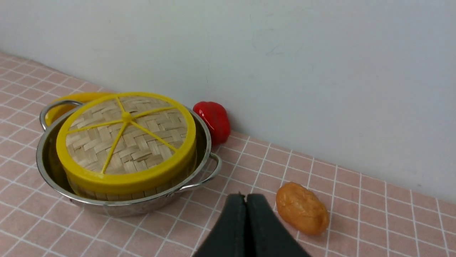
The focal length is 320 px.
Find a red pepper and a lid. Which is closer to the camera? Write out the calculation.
Red pepper: pixel (209, 110), depth ≈ 66.4 cm
Lid: pixel (125, 137), depth ≈ 52.0 cm
Comparison: 52.0 < 66.4
Closer to the camera: lid
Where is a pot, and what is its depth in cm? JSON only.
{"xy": [111, 208], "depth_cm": 47.2}
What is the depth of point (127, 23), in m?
0.685
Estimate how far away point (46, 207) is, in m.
0.534
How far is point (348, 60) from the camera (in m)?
0.559
